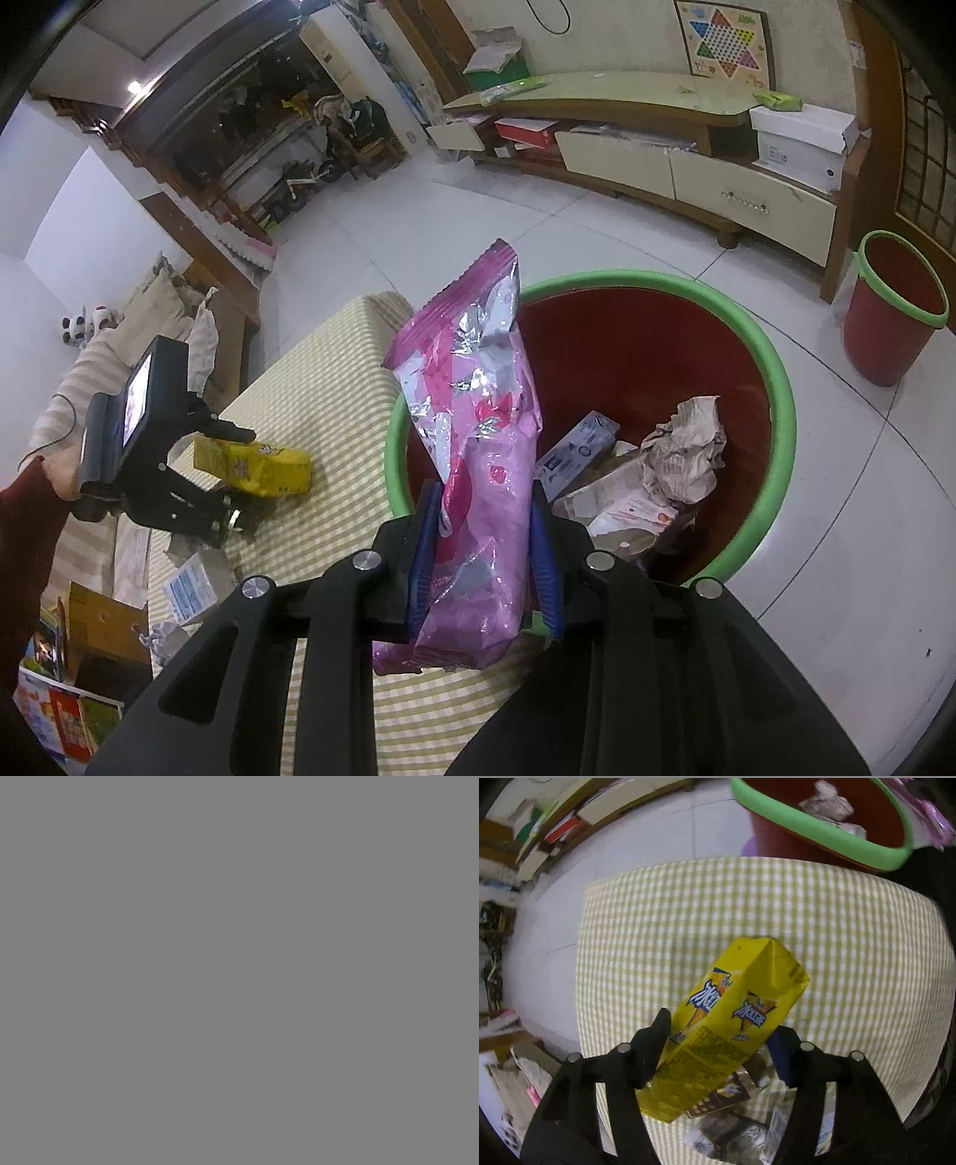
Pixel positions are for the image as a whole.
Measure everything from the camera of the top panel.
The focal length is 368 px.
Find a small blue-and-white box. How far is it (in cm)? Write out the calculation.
Position in the image: (577, 450)
Opposite edges: (561, 439), (588, 468)
Apparent size = √((588 − 561)² + (468 − 439)²) = 40 px
Physical size ≈ 3.9 cm
Distance from the camera = focal length × physical size ÷ apparent size = 368 × 3.9 ÷ 40 = 35.9 cm
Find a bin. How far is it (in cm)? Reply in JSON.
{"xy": [772, 369], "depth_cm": 15.4}
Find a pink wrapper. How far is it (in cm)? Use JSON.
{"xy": [472, 441], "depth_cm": 11.5}
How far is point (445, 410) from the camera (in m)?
0.125
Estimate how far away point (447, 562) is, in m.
0.105
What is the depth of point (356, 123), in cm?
217.2
